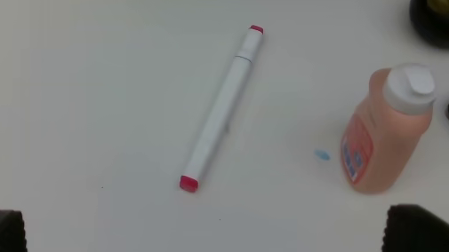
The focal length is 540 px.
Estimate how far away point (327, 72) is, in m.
0.423
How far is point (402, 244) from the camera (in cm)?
10.3
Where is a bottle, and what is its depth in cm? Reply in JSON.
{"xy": [389, 122], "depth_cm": 31.0}
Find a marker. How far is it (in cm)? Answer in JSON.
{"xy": [229, 93], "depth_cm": 40.2}
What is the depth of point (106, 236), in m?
0.349
